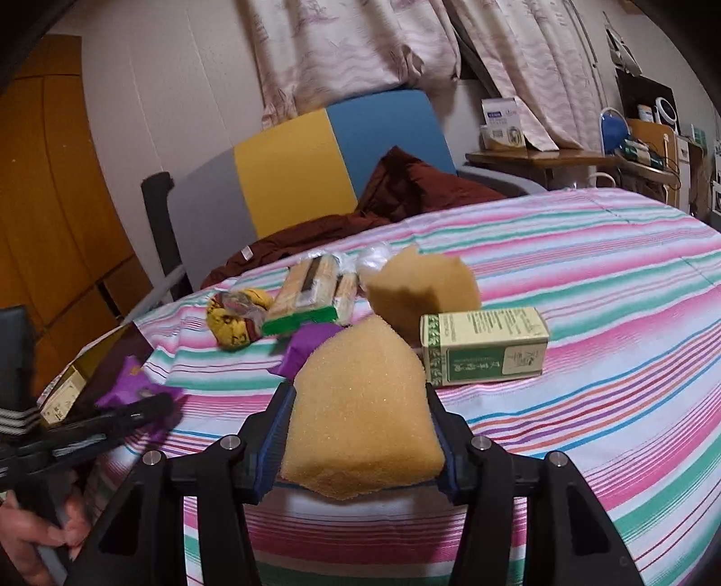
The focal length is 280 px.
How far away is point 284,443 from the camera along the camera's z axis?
8.5cm

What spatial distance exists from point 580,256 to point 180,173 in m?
1.508

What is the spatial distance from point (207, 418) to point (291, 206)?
856 millimetres

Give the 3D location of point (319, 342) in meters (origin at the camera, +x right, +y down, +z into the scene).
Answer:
(-0.021, 0.017, 0.168)

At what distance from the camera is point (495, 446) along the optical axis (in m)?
0.071

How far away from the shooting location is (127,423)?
127 mm

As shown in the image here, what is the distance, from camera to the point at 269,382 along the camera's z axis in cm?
20.2

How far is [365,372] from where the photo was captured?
9.5 cm

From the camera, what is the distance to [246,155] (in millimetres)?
850

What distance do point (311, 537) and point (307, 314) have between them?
14.9 cm

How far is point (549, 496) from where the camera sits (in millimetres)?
48

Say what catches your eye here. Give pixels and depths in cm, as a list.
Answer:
- striped tablecloth (586, 360): 12.5 cm
- green carton (485, 345): 13.1 cm
- tan sponge (362, 410): 8.3 cm

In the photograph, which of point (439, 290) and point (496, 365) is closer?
point (496, 365)

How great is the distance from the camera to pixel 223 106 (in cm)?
89.4

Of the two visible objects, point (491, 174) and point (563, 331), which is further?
point (491, 174)

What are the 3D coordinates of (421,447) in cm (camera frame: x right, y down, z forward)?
(1.9, 3.8, 7.2)

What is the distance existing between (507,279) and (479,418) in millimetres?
149

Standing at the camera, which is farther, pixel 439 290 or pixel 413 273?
pixel 413 273
